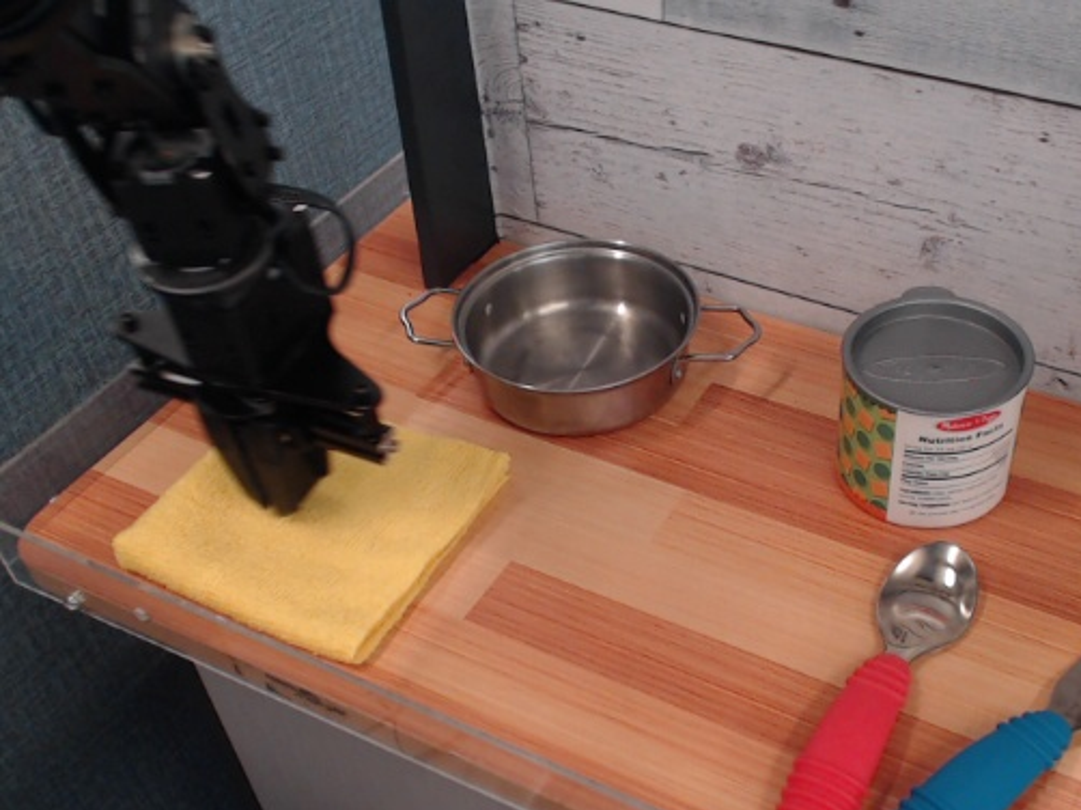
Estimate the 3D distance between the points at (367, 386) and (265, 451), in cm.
5.2
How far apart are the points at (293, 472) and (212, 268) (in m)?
0.085
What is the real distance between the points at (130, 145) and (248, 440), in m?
0.117
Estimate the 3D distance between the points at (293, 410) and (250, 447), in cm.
3.7
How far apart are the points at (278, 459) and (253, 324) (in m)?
0.055
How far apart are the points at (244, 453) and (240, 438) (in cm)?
0.7
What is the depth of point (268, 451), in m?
0.450
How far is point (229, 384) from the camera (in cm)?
43.0
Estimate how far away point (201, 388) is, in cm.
44.8
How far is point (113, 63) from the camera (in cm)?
31.1
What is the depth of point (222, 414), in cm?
44.7
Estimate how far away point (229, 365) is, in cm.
42.5
